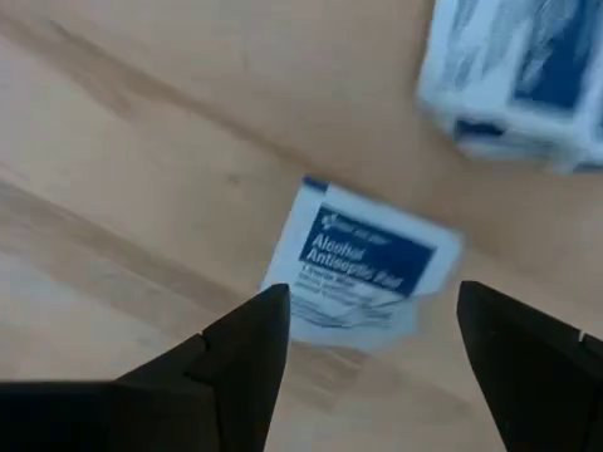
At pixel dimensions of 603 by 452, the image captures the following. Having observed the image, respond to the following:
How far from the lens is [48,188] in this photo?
0.12 metres

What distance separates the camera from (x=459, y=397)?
131 mm

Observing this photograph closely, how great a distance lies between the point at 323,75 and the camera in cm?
10.9

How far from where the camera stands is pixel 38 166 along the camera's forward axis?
0.12 meters

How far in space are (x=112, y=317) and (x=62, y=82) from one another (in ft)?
0.23

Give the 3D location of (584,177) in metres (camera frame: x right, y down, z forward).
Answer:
(0.081, -0.014, 0.109)

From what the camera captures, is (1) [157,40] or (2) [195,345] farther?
(1) [157,40]

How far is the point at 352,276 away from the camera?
122 mm

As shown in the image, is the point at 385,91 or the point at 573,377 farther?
the point at 385,91

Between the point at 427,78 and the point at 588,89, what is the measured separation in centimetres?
4.1

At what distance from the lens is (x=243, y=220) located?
0.400 ft

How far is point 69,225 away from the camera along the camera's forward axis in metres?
0.13

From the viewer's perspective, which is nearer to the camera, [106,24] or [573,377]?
[573,377]

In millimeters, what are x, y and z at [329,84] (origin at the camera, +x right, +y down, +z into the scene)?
(8, -38, 109)

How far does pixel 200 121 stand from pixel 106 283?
5.9 cm

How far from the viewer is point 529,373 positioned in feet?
0.23

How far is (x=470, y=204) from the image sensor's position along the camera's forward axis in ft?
0.38

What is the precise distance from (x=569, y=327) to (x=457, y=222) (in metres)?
0.05

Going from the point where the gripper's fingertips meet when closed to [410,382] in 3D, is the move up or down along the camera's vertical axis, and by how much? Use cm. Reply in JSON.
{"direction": "down", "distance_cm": 3.2}

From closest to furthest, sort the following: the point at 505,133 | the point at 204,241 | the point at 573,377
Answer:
the point at 573,377 → the point at 505,133 → the point at 204,241

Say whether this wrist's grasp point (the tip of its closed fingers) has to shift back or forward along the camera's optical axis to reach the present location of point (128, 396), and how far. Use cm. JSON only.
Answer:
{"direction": "back", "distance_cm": 6.8}

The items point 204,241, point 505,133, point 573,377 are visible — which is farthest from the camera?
point 204,241

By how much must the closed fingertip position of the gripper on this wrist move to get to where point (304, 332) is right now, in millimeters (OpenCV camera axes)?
(-18, 14, 20)

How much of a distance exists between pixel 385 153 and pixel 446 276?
0.138 ft

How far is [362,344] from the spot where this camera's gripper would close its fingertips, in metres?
0.03

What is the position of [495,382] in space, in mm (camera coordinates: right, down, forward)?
(41, 33, 83)
